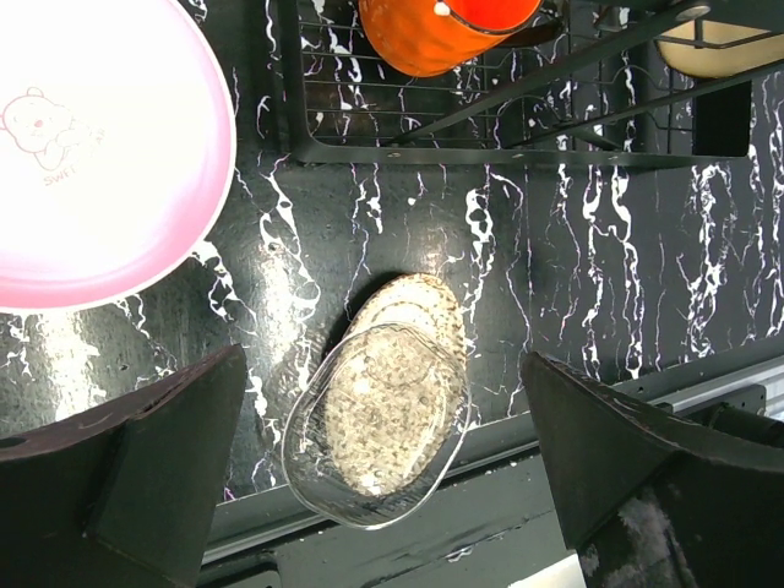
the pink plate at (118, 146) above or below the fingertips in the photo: above
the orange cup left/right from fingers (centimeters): 1.6 to the right
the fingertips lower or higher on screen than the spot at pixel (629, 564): higher
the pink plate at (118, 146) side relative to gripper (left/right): left
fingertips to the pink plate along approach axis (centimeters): 16.3
